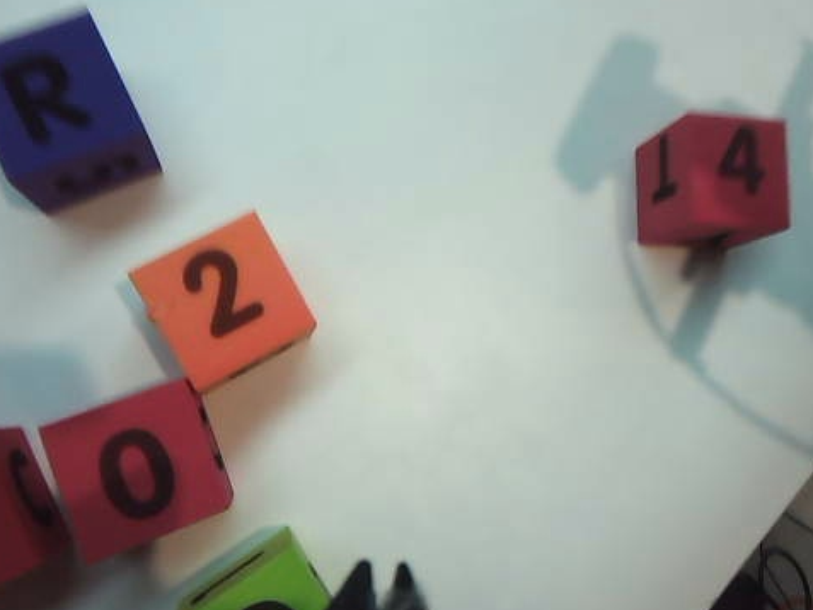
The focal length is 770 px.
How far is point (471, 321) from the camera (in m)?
0.363
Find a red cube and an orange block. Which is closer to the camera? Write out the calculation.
Red cube: at (711, 178), depth ~ 34.7 cm
Orange block: at (224, 299), depth ~ 28.7 cm
Depths: 28.7 < 34.7
Closer to the camera: orange block
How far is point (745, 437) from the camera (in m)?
0.388
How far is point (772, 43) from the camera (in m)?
0.424
